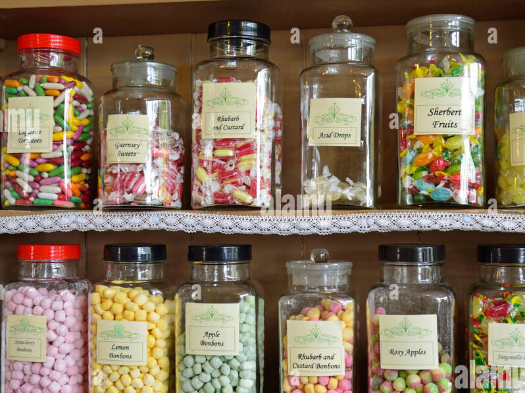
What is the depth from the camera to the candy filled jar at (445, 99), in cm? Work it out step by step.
Opposite edges: (440, 14), (440, 205)
True size parallel to the image plane ≈ 35.7 cm
Size in the image = 205 - 14 = 191 px
Focal length ≈ 590 px
Depth = focal length × true size / size in the image = 590 × 35.7 / 191 = 110.3 cm
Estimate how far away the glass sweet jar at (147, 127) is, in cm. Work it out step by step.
Opposite edges: (143, 45), (141, 207)
True size parallel to the image plane ≈ 33.3 cm
Size in the image = √((143 - 141)² + (207 - 45)²) = 162 px
Depth = focal length × true size / size in the image = 590 × 33.3 / 162 = 121.3 cm
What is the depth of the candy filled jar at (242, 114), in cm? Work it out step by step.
Opposite edges: (236, 20), (236, 207)
True size parallel to the image plane ≈ 36.8 cm
Size in the image = 207 - 20 = 187 px
Depth = focal length × true size / size in the image = 590 × 36.8 / 187 = 116.1 cm
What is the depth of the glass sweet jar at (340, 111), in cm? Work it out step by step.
Opposite edges: (339, 15), (339, 206)
True size parallel to the image plane ≈ 38.1 cm
Size in the image = 206 - 15 = 191 px
Depth = focal length × true size / size in the image = 590 × 38.1 / 191 = 117.7 cm
